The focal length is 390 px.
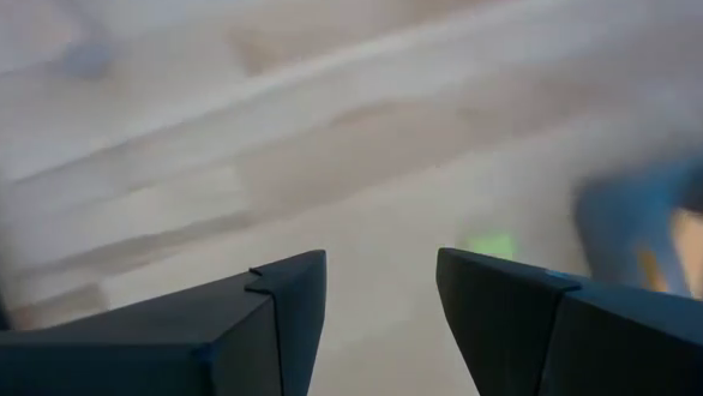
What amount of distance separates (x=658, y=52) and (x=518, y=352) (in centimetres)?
32.4

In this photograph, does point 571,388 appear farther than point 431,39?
No

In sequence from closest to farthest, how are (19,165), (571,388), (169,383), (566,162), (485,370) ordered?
(169,383)
(571,388)
(485,370)
(19,165)
(566,162)

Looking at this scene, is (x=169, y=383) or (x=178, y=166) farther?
(x=178, y=166)

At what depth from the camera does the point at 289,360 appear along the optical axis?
7.0 centimetres

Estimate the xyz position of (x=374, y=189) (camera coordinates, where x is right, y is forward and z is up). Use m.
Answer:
(0.015, 0.258, 0.006)

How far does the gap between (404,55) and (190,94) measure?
14.1 centimetres

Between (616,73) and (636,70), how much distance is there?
1.7cm

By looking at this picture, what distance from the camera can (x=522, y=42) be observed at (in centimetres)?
27.4

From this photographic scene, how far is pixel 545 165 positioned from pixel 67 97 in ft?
1.028

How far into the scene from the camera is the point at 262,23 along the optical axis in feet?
0.805

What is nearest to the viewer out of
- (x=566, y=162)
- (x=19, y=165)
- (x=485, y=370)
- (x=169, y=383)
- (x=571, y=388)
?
(x=169, y=383)

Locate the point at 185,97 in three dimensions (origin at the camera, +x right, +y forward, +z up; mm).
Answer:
(-103, 239, 62)

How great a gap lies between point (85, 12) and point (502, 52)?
10.54 inches

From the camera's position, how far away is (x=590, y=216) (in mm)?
282

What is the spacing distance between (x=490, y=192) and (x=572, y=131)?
7.7 cm

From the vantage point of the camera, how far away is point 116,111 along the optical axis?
232 mm

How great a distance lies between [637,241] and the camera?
288 millimetres

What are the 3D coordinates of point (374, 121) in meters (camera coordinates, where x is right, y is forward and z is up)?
(0.015, 0.257, 0.050)

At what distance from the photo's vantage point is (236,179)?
0.244m

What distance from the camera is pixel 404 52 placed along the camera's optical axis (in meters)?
0.260

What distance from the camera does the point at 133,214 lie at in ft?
0.771

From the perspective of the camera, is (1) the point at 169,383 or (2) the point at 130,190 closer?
(1) the point at 169,383
